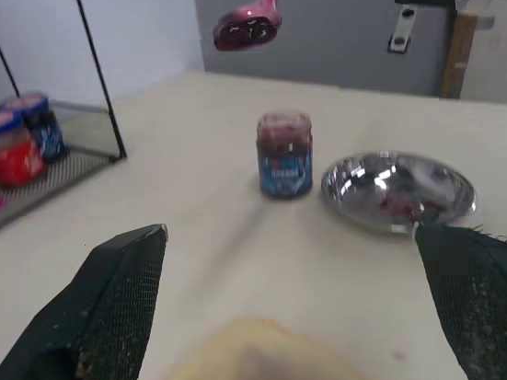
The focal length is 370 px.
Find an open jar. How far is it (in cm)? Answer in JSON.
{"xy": [285, 155], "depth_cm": 34.4}
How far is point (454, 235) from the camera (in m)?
0.083
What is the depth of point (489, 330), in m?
0.070
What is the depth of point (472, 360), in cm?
7.6
